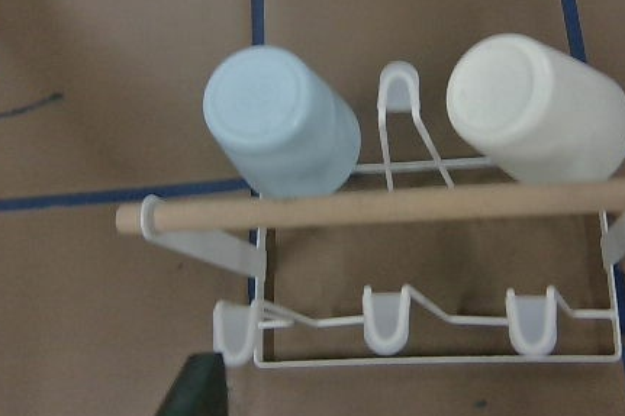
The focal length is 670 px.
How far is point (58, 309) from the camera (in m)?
0.48
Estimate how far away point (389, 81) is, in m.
0.33
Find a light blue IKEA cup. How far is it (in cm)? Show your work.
Pixel: (280, 123)
Edges: (236, 169), (323, 82)
Apparent size = sqrt((323 - 236)**2 + (169 - 82)**2) = 123 px
Actual size ~ 6.2 cm
Distance = focal length * actual size / apparent size = 670 * 6.2 / 123 = 33.8 cm
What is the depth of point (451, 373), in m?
0.42
